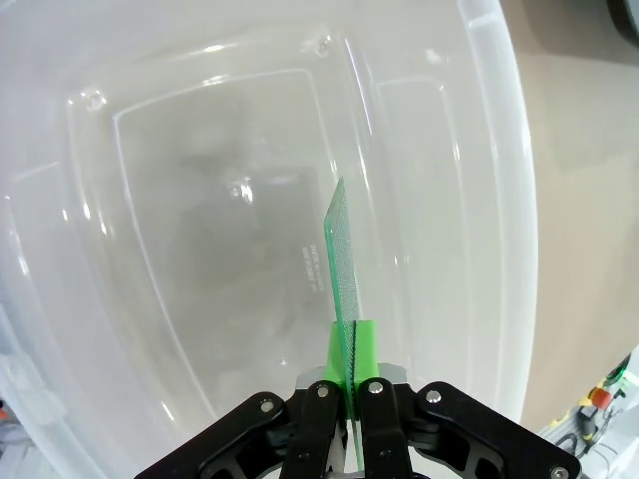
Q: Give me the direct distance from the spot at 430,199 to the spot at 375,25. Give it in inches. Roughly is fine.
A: 4 inches
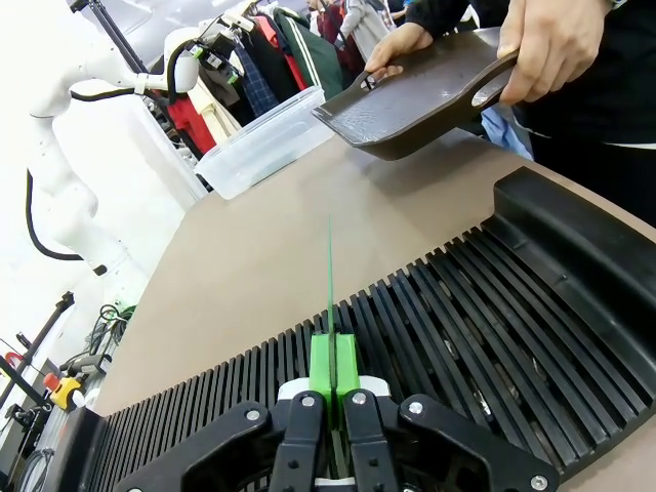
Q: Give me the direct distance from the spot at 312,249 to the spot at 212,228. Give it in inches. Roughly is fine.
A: 14 inches
